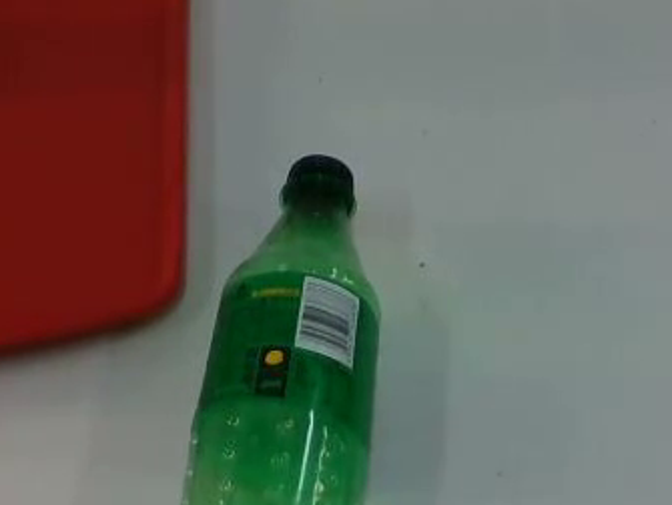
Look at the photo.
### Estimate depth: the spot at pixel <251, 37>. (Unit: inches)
Maybe 25.4 in.

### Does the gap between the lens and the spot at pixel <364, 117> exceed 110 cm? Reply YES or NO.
NO

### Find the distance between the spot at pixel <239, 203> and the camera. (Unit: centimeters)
56.1 cm, roughly.

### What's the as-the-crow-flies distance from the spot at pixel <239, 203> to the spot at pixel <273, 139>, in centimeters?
Looks like 4.5 cm.

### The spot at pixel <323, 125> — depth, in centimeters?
Maybe 59.7 cm.

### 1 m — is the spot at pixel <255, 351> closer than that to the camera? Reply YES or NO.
YES

